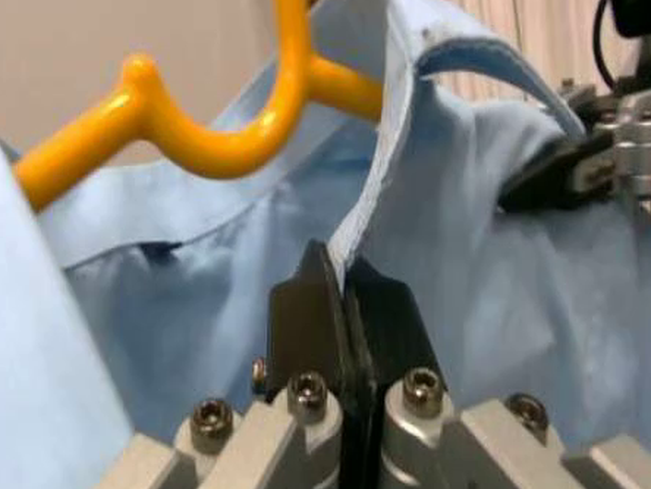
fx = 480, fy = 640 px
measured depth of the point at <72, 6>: 60.3 cm.
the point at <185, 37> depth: 75.0 cm.
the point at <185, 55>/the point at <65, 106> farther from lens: The point at <185, 55>.
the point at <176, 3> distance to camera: 74.2 cm.
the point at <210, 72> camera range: 78.5 cm.
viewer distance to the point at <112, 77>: 64.3 cm.
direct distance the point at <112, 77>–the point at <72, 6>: 7.9 cm.
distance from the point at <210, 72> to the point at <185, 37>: 5.8 cm.
